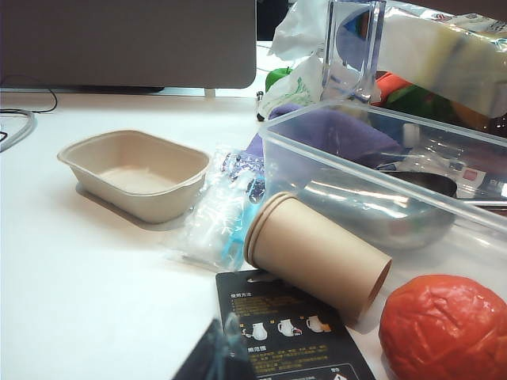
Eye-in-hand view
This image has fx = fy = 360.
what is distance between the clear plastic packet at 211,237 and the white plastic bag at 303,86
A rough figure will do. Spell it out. Three hundred fifteen millimetres.
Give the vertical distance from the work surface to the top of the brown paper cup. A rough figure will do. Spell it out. Seventy millimetres.
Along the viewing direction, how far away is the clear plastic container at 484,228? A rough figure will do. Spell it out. Two hundred thirty-nine millimetres.
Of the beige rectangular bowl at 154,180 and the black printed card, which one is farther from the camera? The beige rectangular bowl.
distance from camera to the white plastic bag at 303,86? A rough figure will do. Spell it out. Five hundred forty-five millimetres.
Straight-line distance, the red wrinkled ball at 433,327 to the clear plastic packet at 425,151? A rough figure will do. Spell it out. Two hundred forty millimetres.
